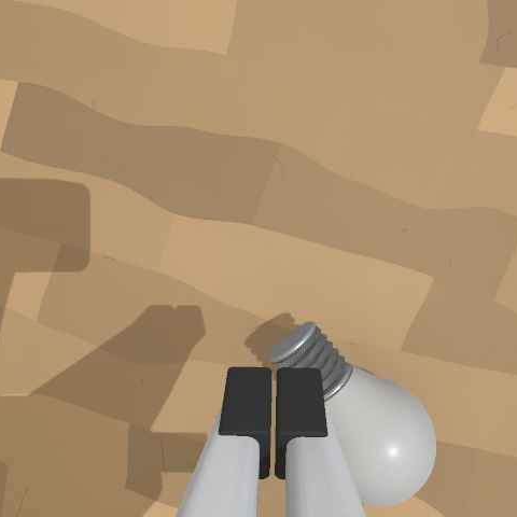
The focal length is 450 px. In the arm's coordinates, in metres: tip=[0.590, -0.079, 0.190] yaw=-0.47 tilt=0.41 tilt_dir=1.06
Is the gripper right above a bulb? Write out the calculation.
Bulb: pixel (366, 419)
Where the gripper would land: (272, 310)
Error right in the image ≈ 0.037 m
Error up in the image ≈ -0.034 m
Image right, in the arm's axes = (cos(yaw), sin(yaw)) = (cos(-0.47), sin(-0.47)) = (0.892, -0.453)
Image up, in the arm's axes = (-sin(yaw), cos(yaw)) = (0.453, 0.892)
Move = error right · image right + error up · image up = 0.037 · (0.892, -0.453) + (-0.034) · (0.453, 0.892) = (0.018, -0.047) m
New position = tip + move = (0.590, -0.079) + (0.018, -0.047) = (0.608, -0.126) m
Distance to move = √(0.018² + (-0.047)²) = 0.050 m
Lined up (within 0.02 m)? 0.050 ≥ 0.02, so no
